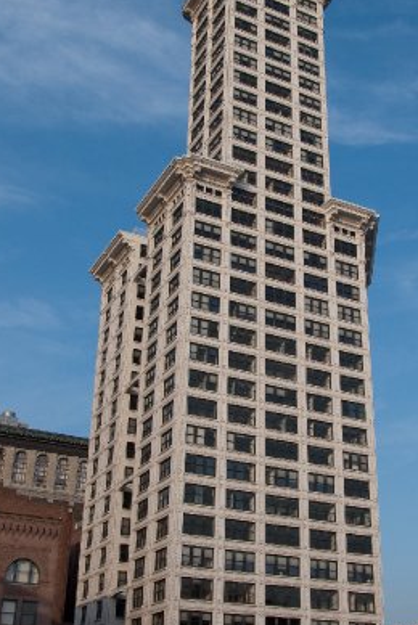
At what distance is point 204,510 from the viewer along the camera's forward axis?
74921 mm

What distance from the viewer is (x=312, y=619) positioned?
7582cm

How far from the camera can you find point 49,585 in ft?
206

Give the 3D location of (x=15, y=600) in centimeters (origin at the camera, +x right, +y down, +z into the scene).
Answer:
(-1330, 1988, 6144)

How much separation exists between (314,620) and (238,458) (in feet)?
50.4

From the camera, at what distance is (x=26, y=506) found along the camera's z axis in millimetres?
68488

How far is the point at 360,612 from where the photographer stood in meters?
78.5

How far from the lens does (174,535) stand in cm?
7272

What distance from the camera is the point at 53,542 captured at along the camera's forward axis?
64203 millimetres

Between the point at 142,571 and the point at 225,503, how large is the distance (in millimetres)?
9940

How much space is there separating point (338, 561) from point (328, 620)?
5.33m

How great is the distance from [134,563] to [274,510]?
44.7ft

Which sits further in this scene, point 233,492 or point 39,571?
point 233,492

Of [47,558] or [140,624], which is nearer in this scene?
[47,558]

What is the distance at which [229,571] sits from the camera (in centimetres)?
7378

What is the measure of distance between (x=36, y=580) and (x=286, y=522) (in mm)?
24589

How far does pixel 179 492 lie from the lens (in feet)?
244

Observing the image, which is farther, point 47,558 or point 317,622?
point 317,622

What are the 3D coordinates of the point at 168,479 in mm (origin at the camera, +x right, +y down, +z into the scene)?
(-3523, 14577, 76727)

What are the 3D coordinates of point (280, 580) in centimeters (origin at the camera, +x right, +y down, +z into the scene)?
(616, 2315, 7555)

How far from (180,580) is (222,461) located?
36.1ft
